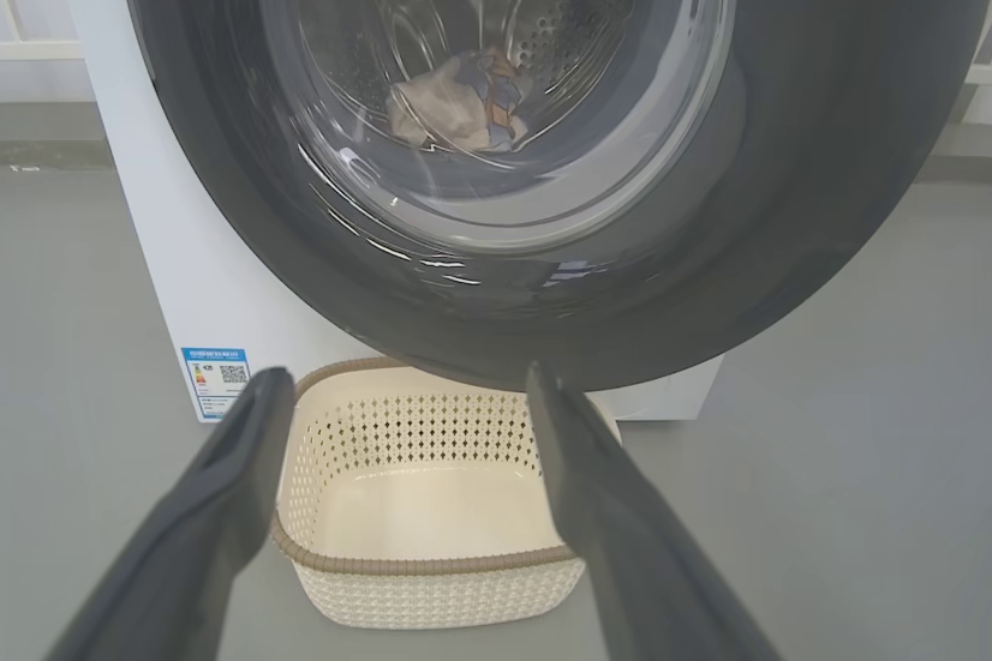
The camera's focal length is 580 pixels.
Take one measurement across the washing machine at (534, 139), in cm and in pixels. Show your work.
Actual span ≈ 51.2 cm
Opposite edges: (109, 139), (934, 139)
Apparent span = 934 - 109 = 825 px
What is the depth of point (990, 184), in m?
1.258
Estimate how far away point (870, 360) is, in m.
0.756
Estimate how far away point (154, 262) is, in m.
0.516
